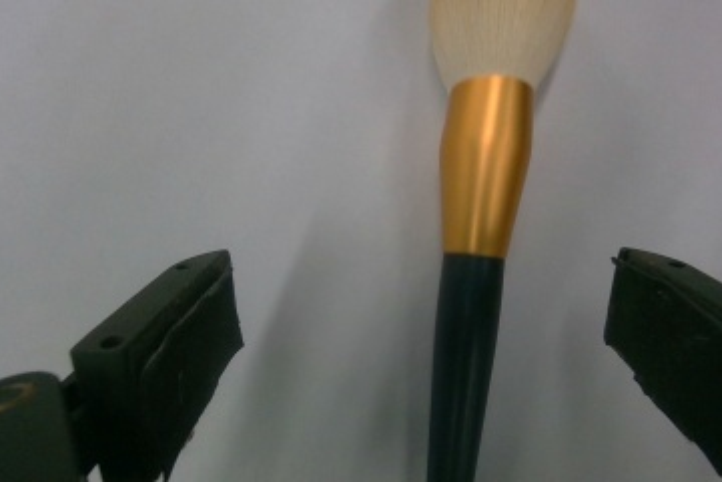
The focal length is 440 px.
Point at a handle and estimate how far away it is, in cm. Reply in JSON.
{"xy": [468, 370], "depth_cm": 11.3}
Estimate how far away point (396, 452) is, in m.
0.127
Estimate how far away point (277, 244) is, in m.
0.134
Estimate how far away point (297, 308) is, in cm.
13.2
